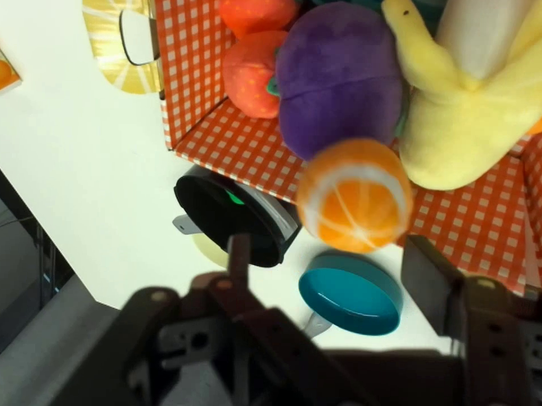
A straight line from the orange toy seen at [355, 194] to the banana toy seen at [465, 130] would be 7 centimeters long.
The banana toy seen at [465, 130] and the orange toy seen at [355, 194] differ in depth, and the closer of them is the orange toy.
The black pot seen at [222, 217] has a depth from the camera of 41 centimeters.
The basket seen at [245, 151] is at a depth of 31 centimeters.
